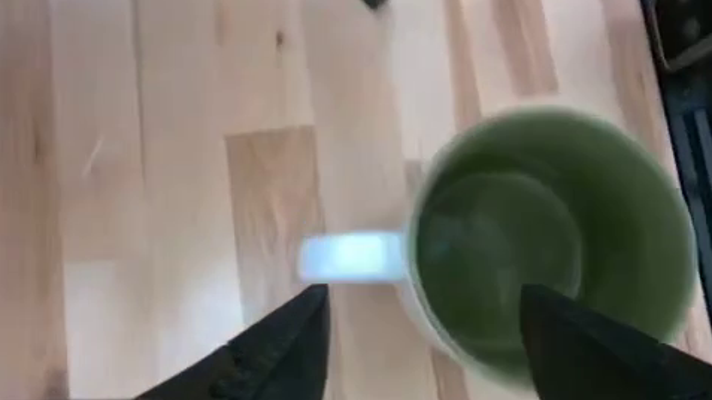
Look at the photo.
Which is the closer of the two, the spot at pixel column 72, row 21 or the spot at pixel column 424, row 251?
the spot at pixel column 424, row 251

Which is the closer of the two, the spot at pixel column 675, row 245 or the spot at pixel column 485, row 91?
the spot at pixel column 675, row 245

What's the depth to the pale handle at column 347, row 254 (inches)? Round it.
9 inches

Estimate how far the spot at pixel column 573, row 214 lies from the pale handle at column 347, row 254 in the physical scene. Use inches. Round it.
4 inches

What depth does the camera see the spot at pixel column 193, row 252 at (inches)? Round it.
9 inches

